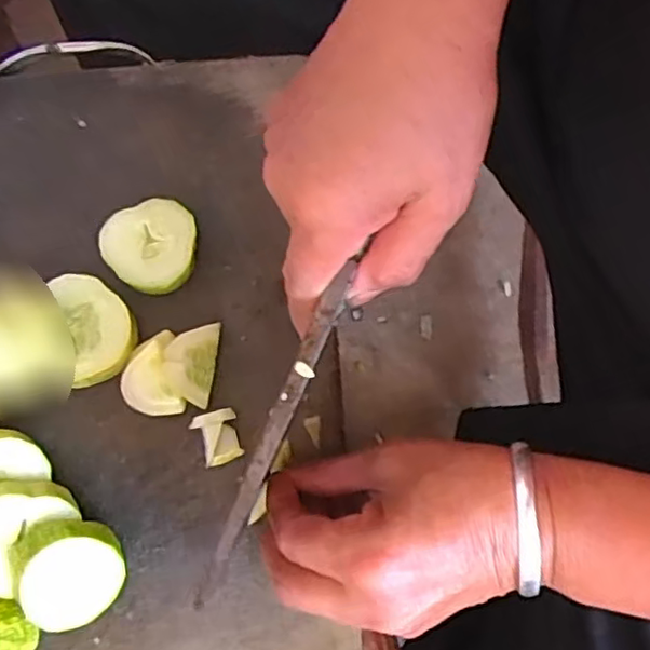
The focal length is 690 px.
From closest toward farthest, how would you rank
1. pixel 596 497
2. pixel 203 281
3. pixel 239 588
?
pixel 596 497, pixel 239 588, pixel 203 281

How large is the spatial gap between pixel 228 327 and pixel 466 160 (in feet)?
0.565

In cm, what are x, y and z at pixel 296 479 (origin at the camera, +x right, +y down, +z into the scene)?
(-1.3, 7.3, 32.4)

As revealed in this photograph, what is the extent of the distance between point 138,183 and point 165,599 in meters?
0.221

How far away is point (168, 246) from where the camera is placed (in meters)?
0.364

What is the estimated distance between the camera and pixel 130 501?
0.344 m

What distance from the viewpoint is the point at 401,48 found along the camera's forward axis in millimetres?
224

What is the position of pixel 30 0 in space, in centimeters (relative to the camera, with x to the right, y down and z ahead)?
(-32.2, -35.5, 75.4)

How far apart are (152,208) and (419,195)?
0.180m

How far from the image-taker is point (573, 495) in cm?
26.8

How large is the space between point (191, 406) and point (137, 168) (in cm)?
14.1

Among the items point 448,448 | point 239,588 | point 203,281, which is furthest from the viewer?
point 203,281

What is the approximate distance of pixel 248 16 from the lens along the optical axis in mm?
447

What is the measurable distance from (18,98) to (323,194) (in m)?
0.256

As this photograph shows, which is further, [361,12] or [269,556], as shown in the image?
[269,556]

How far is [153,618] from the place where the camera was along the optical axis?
33.2 cm

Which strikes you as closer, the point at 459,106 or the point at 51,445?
the point at 459,106

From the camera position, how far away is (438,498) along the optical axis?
277 millimetres

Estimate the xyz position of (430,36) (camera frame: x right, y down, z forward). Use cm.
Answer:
(3.4, -9.4, 22.3)

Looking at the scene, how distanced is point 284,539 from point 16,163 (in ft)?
0.845

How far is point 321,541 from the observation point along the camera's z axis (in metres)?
0.278

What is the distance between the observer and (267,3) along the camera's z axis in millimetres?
429
